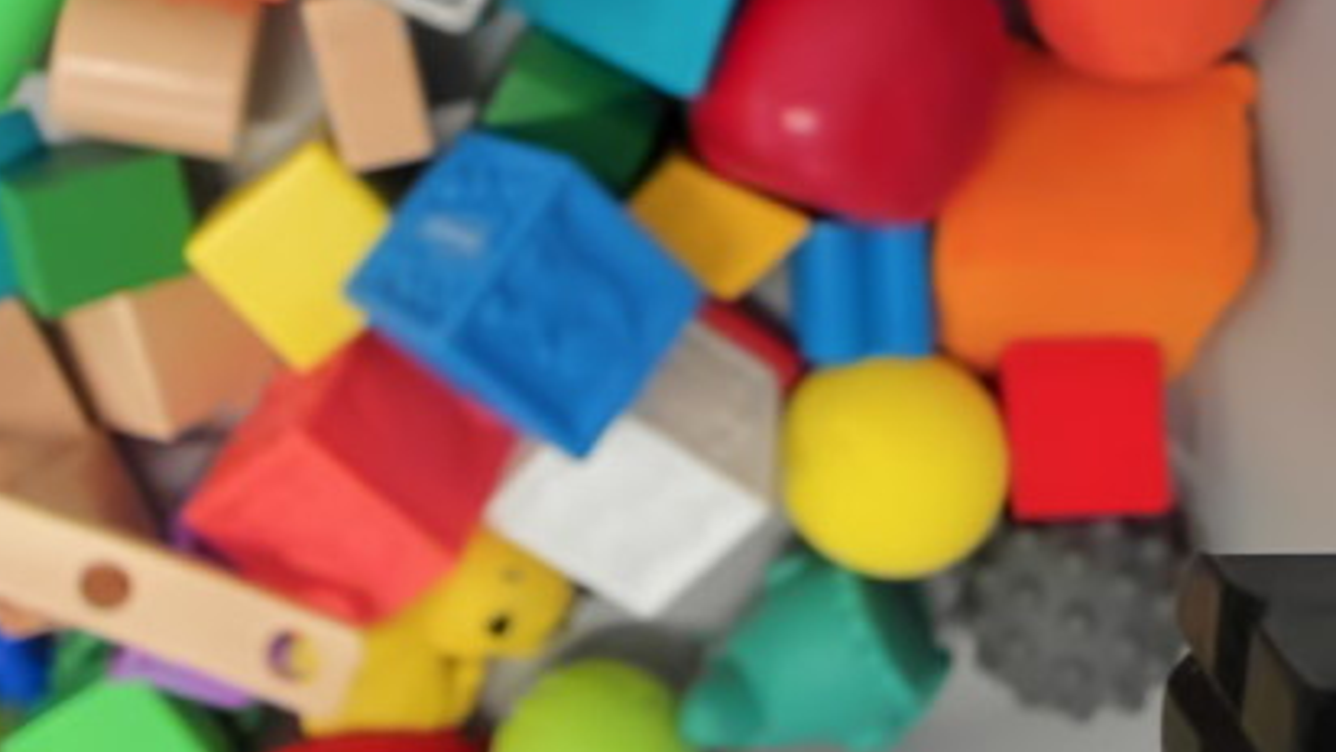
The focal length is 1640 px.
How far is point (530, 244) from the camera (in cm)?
37.1
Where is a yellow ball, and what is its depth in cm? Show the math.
Position in the image: (899, 455)
Opposite edges: (787, 475), (1007, 463)
Apparent size = √((1007 - 787)² + (475 - 463)²) = 220 px
True size ≈ 5.7 cm
Depth = focal length · true size / apparent size = 1640 · 5.7 / 220 = 42.5 cm
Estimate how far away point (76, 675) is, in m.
0.470
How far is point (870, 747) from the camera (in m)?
0.456
